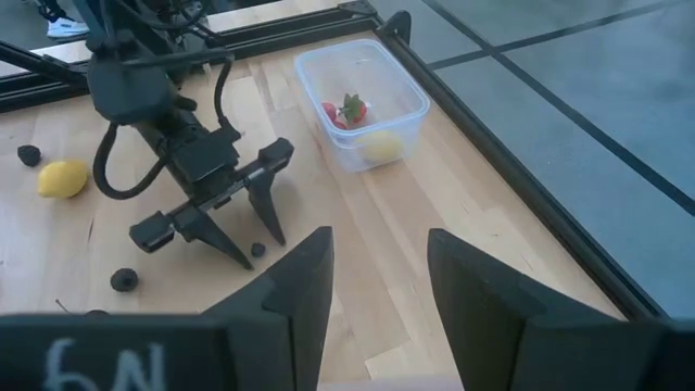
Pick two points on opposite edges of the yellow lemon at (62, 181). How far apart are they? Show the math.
Physical size ≈ 4.4 cm
Edges: (62, 161), (62, 197)
Apparent size = 197 - 161 = 36 px
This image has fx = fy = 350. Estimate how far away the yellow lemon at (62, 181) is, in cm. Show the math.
Distance = focal length · physical size / apparent size = 350 · 4.4 / 36 = 42.8 cm
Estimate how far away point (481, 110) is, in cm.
184.6
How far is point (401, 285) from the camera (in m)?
0.356
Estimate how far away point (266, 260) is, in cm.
37.7
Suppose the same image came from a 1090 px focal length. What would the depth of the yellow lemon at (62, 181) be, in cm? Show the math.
Distance = focal length · physical size / apparent size = 1090 · 4.4 / 36 = 133.2 cm
